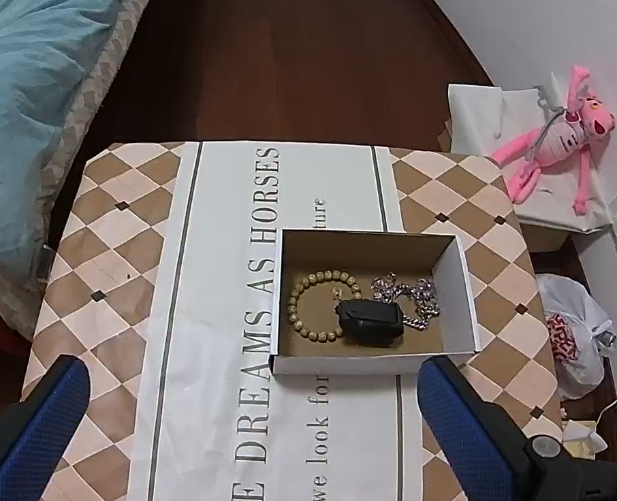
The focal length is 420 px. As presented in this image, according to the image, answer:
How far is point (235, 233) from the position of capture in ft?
1.51

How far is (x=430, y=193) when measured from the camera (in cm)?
51.6

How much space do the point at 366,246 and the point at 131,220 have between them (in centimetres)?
26.9

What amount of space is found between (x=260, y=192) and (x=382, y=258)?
0.547 feet

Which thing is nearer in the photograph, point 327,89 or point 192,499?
point 192,499

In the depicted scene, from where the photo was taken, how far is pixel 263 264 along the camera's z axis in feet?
1.46

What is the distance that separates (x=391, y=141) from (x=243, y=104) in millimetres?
470

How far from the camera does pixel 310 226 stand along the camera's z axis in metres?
0.47

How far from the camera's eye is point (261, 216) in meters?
0.47

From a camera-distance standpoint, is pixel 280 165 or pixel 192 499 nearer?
pixel 192 499

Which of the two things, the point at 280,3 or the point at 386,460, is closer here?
the point at 386,460

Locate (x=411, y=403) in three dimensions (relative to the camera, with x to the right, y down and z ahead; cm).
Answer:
(10.4, 14.9, 38.1)

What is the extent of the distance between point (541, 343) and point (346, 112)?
1.00 m

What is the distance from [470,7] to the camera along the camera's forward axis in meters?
1.31

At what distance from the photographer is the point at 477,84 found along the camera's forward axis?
4.512ft

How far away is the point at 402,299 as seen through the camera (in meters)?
0.44

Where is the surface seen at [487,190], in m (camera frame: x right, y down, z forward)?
(0.245, -0.078, 0.528)

